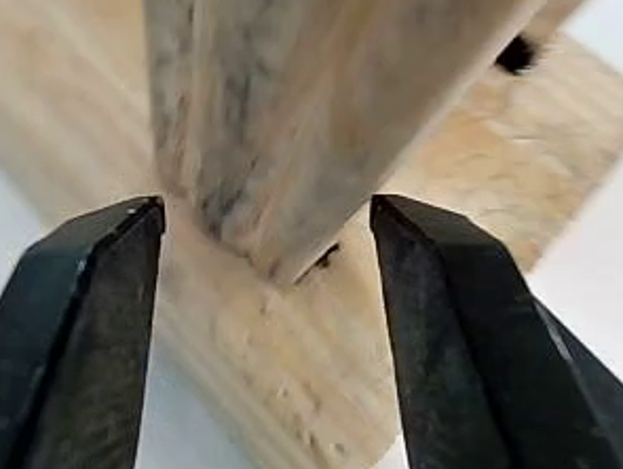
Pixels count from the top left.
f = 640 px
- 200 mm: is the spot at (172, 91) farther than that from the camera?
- No.
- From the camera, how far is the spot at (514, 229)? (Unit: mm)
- 138 mm.
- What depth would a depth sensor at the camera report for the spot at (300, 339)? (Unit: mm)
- 118 mm.
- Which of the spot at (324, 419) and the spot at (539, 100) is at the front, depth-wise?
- The spot at (324, 419).
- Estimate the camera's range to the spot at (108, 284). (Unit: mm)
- 71 mm.
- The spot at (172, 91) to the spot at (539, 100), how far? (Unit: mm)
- 101 mm.
